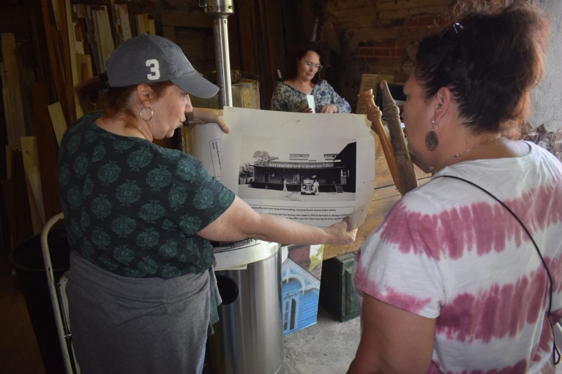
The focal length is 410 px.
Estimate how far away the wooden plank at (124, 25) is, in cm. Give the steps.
Opposite edges: (117, 3), (124, 41)
Actual size ~ 33.3 cm
Apparent size = sqrt((124 - 117)**2 + (41 - 3)**2) = 39 px
Distance = focal length * actual size / apparent size = 410 * 33.3 / 39 = 350.1 cm
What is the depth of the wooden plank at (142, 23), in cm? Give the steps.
Opposite edges: (140, 13), (142, 33)
Actual size ~ 19.7 cm
Apparent size = sqrt((142 - 140)**2 + (33 - 13)**2) = 20 px
Distance = focal length * actual size / apparent size = 410 * 19.7 / 20 = 403.9 cm
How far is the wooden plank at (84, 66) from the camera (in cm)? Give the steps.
Opposite edges: (79, 54), (82, 82)
Actual size ~ 22.4 cm
Apparent size = sqrt((82 - 79)**2 + (82 - 54)**2) = 28 px
Distance = focal length * actual size / apparent size = 410 * 22.4 / 28 = 328.0 cm
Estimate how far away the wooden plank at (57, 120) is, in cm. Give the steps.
Opposite edges: (49, 104), (60, 143)
Actual size ~ 29.6 cm
Apparent size = sqrt((60 - 49)**2 + (143 - 104)**2) = 41 px
Distance = focal length * actual size / apparent size = 410 * 29.6 / 41 = 296.0 cm
